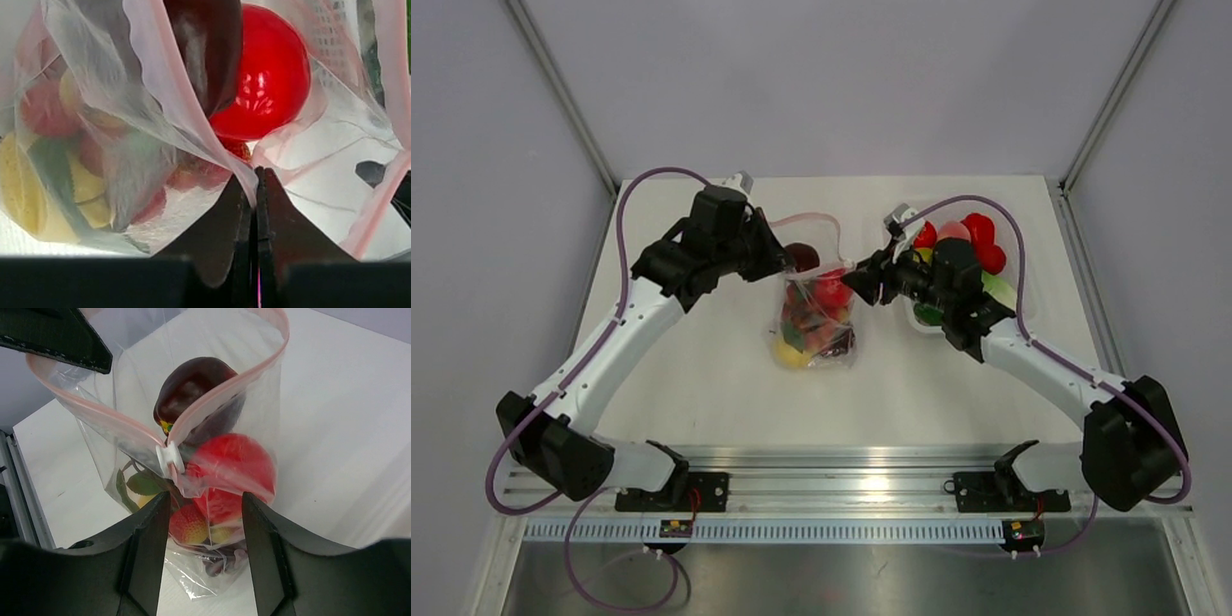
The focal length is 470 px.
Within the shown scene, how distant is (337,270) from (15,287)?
0.074 ft

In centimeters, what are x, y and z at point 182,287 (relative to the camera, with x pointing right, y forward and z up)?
(-0.2, 3.5, -1.0)

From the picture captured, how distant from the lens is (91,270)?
0.115 ft

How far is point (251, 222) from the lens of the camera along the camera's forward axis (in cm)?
10.3

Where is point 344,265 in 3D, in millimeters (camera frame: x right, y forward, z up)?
(10, 33, -8)

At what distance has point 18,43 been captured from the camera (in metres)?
0.355

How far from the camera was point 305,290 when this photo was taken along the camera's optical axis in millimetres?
36

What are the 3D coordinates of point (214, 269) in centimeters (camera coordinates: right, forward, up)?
(0.2, 7.5, -1.8)

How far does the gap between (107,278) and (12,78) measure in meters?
0.355

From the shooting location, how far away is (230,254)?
0.082 meters

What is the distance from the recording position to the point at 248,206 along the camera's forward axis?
0.362ft

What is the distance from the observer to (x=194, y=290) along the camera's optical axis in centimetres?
4.0

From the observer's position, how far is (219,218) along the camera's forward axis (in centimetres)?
10.2

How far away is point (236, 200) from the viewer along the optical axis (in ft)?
0.372
